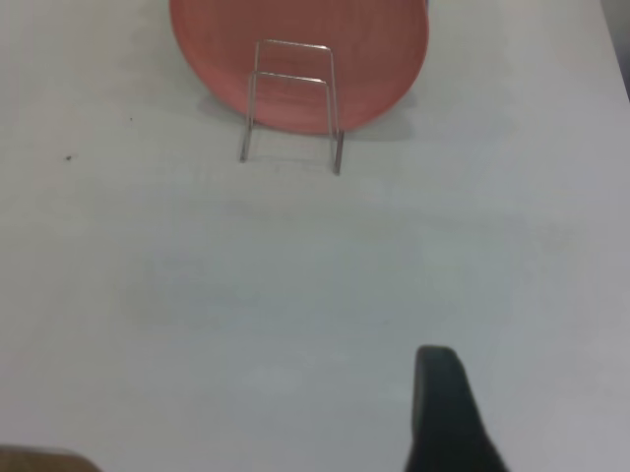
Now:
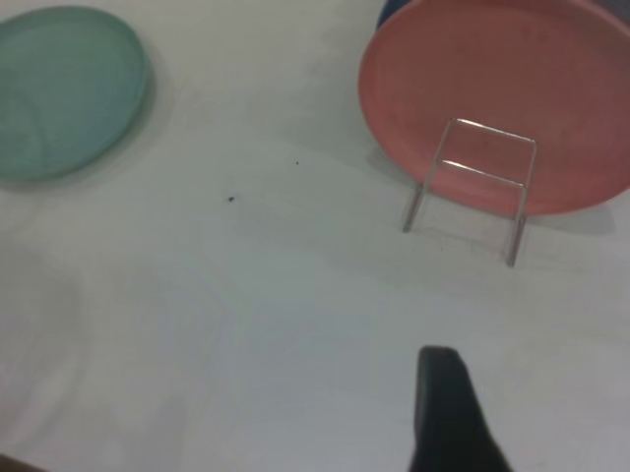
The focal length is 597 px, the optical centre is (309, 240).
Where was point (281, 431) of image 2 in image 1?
[152, 349]
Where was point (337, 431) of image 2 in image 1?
[206, 337]
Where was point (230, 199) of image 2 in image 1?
[67, 158]
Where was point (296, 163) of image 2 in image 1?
[130, 119]
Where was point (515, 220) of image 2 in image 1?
[335, 137]
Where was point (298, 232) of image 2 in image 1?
[142, 177]
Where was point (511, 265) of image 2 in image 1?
[337, 173]
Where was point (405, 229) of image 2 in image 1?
[241, 159]
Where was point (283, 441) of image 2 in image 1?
[156, 356]
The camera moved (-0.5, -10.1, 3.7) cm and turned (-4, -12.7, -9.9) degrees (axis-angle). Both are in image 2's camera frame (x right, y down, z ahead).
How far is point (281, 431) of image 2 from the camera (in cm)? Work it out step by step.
In image 1: (152, 349)
Lens distortion: small
With the camera's turn undone = (152, 349) rotated by (4, 12.7, 9.9) degrees = (276, 287)
Disparity in y = 287 - 431 = -144 px
Pixels from centre = 287 - 240 = 47 px
Depth = (focal length * move down - pixels from centre * move ahead) / disparity = (597 * (-10.1) - 47 * 3.7) / (-144) = (-6029.7 - 173.9) / (-144) = -6203.6 / (-144) = 43.1 cm
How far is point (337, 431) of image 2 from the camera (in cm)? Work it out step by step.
In image 1: (206, 337)
Lens distortion: small
With the camera's turn undone = (206, 337) rotated by (4, 12.7, 9.9) degrees = (328, 286)
Disparity in y = 286 - 431 = -145 px
Pixels from centre = 286 - 240 = 46 px
Depth = (focal length * move down - pixels from centre * move ahead) / disparity = (597 * (-10.1) - 46 * 3.7) / (-145) = (-6029.7 - 170.2) / (-145) = -6199.9 / (-145) = 42.8 cm
